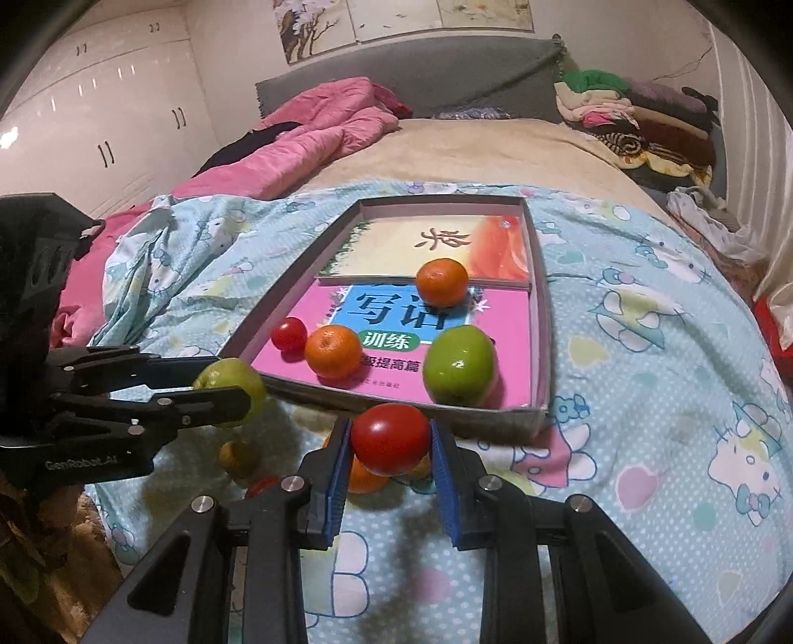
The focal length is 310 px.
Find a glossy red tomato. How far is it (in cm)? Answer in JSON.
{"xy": [389, 437], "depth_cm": 10.3}
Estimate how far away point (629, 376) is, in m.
0.17
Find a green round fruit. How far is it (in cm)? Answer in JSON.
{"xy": [461, 365], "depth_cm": 15.5}
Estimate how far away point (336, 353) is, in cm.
19.1
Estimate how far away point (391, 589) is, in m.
0.12
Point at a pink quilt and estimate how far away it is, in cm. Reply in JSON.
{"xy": [345, 115], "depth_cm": 117.5}
